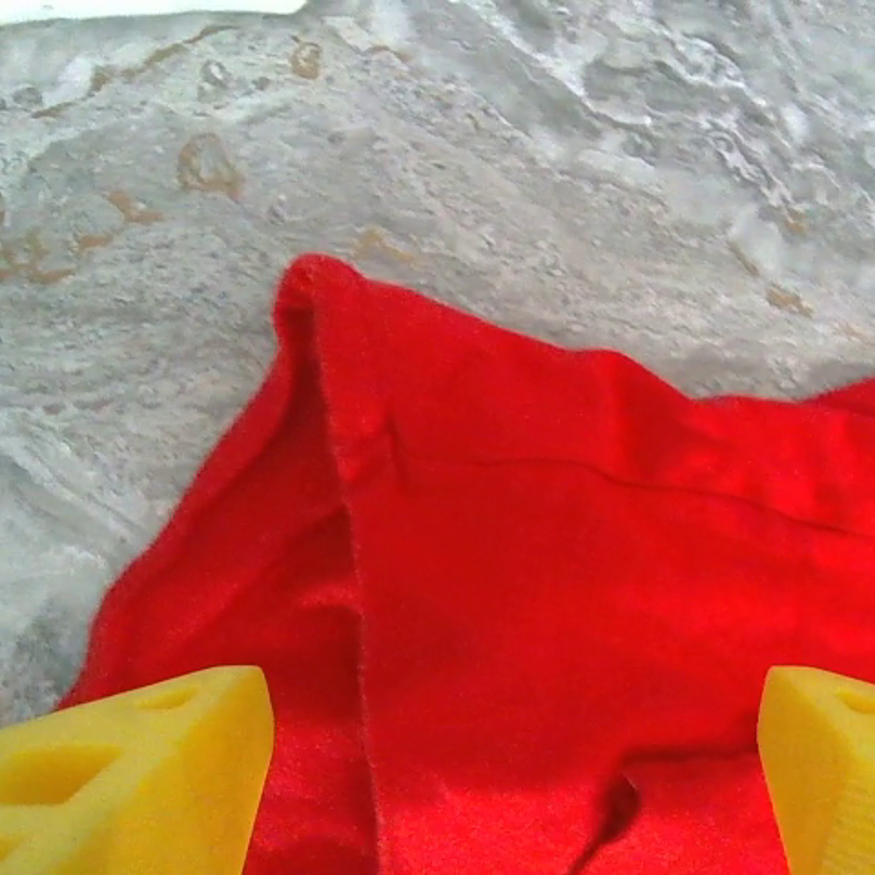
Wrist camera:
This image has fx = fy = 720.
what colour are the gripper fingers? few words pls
bright yellow
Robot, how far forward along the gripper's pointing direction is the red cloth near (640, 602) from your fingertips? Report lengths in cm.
5.3
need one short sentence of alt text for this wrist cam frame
A robot gripper hovers over crumpled fabric on a stone-patterned surface.
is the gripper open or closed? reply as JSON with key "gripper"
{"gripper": "open"}
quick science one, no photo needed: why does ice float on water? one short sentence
Ice floats because water expands as it freezes, making ice less dense than liquid water.
